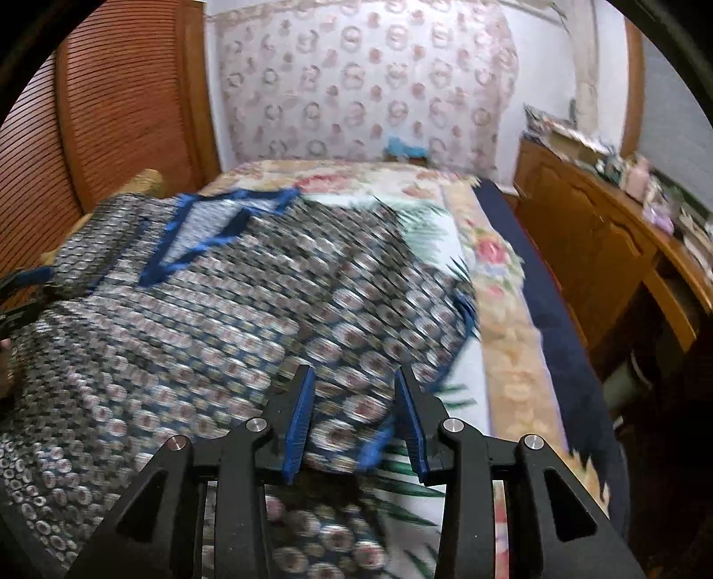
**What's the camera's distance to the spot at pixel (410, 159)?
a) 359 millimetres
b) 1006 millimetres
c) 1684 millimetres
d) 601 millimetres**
c

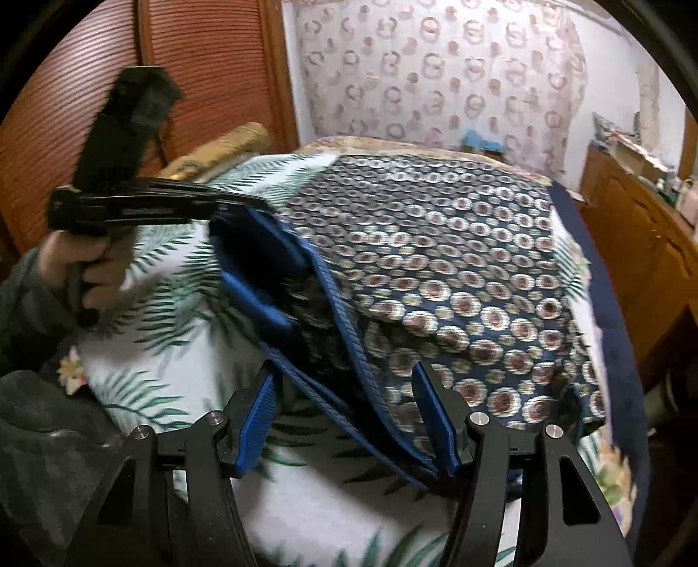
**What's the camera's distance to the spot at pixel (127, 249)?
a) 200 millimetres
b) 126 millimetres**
b

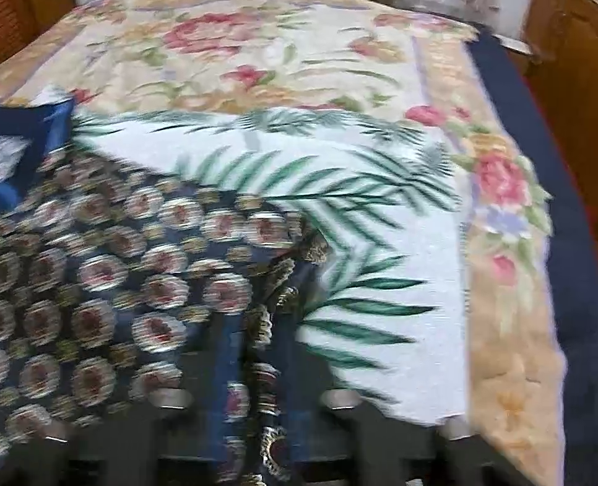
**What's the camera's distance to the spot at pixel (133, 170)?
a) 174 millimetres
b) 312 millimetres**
a

